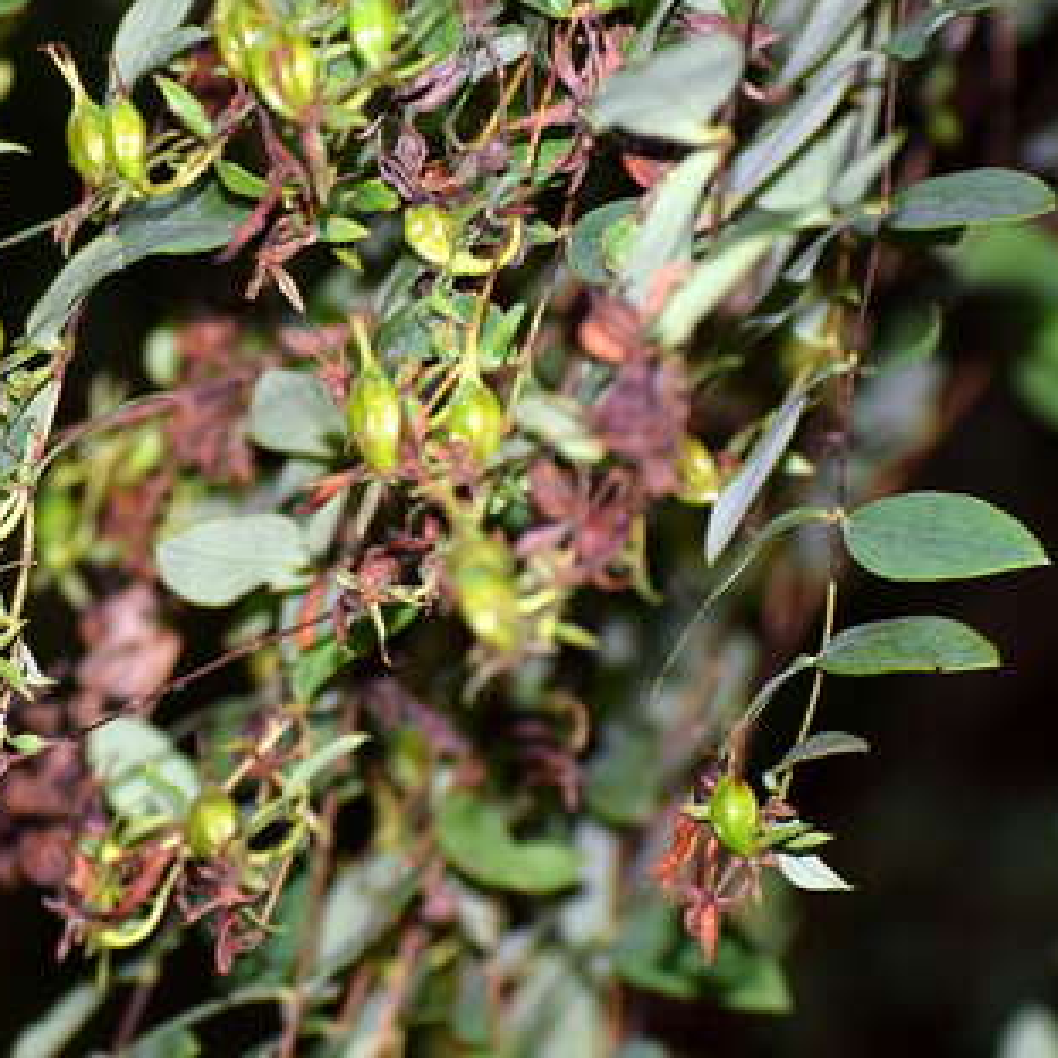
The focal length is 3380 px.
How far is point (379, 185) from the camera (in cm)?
37.3
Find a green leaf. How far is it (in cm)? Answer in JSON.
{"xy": [127, 250], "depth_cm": 37.6}
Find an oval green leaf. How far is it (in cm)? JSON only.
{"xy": [940, 539], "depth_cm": 37.5}
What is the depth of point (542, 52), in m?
0.382
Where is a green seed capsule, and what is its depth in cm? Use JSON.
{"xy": [375, 409], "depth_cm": 34.6}
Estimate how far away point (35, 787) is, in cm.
44.7
